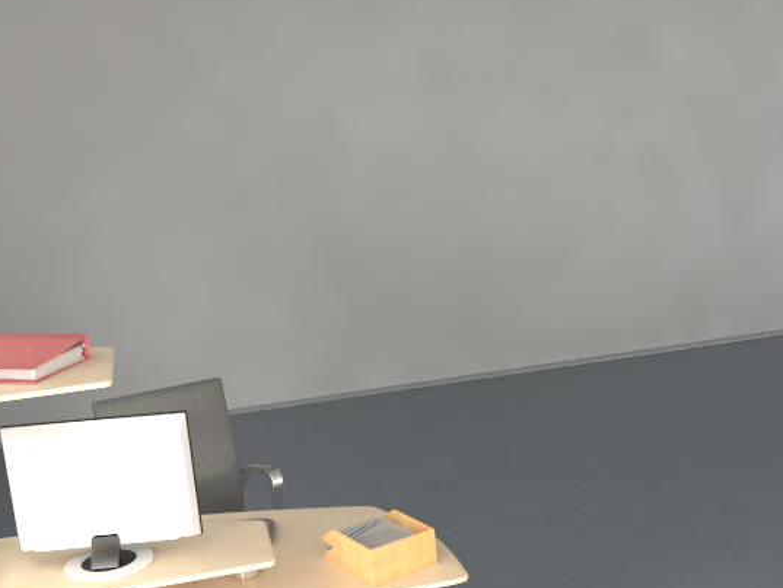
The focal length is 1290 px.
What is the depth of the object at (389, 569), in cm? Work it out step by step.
Edge pixels: (324, 555), (438, 562)
Actual span ≈ 35.2 cm
Apparent span = √((438 - 324)² + (562 - 555)²) = 114 px
Depth = focal length · actual span / apparent span = 1290 · 35.2 / 114 = 398.3 cm
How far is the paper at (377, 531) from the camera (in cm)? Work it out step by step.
Edge pixels: (338, 531), (415, 532)
Actual span ≈ 23.6 cm
Apparent span = √((415 - 338)² + (532 - 531)²) = 77 px
Depth = focal length · actual span / apparent span = 1290 · 23.6 / 77 = 395.4 cm
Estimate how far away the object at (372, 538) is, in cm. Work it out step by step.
Edge pixels: (326, 554), (433, 529)
Actual span ≈ 33.9 cm
Apparent span = √((433 - 326)² + (554 - 529)²) = 110 px
Depth = focal length · actual span / apparent span = 1290 · 33.9 / 110 = 397.6 cm
